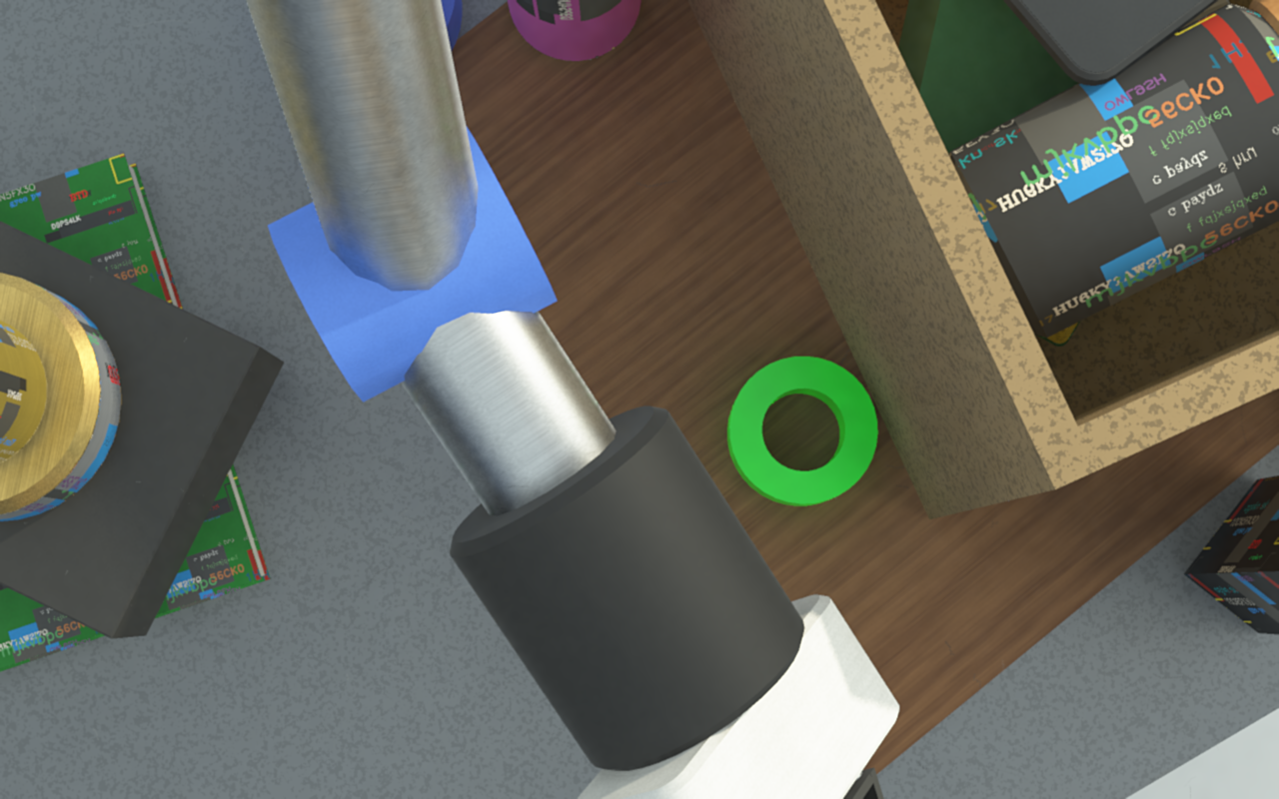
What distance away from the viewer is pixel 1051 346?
0.732 m

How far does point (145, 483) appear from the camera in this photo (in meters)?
0.664

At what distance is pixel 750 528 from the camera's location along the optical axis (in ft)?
2.388

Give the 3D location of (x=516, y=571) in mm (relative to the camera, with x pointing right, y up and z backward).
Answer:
(-33, -46, -495)

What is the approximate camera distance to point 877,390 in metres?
0.714

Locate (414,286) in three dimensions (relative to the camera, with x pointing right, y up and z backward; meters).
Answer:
(-0.059, 0.029, -0.484)

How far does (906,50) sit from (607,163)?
13.8cm

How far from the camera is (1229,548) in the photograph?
27.29 inches

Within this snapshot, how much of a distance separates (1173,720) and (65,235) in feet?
1.538

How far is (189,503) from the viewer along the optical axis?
0.677 metres

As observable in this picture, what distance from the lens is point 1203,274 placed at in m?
0.735

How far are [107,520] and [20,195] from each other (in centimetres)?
14.6

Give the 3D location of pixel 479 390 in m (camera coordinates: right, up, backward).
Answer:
(-0.043, 0.003, -0.496)

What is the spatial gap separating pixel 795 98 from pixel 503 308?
171 millimetres

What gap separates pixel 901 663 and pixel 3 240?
37.1 centimetres

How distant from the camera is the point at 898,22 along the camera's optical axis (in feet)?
2.446

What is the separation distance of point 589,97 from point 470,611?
0.210 meters

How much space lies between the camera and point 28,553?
0.662 m
